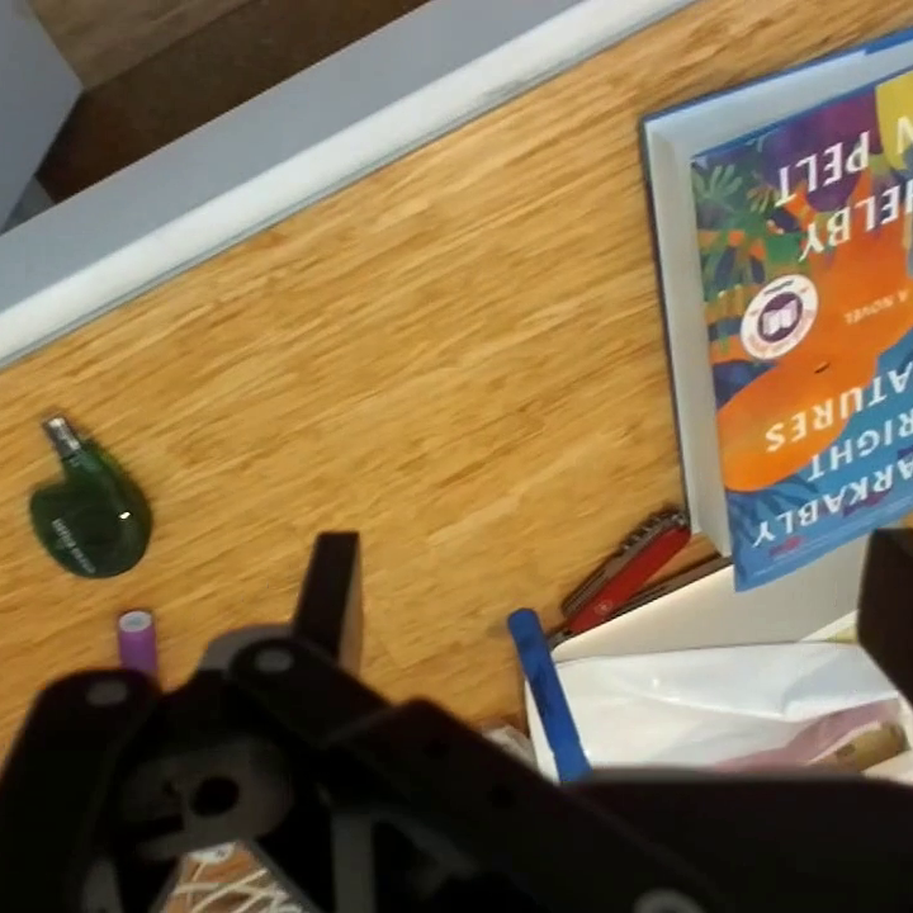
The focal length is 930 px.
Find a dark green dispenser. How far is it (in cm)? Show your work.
Position in the image: (93, 515)
Opposite edges: (40, 542), (119, 463)
Span in pixels = √((119 − 40)² + (542 − 463)²) = 112 px
Actual span ≈ 5.2 cm
Depth = focal length × actual span ÷ span in pixels = 930 × 5.2 ÷ 112 = 43.2 cm
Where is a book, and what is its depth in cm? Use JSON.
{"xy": [864, 317], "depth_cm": 41.6}
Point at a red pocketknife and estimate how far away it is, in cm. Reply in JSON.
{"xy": [628, 577], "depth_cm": 51.9}
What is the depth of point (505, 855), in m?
0.08
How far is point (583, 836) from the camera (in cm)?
7.7
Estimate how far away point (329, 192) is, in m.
0.39
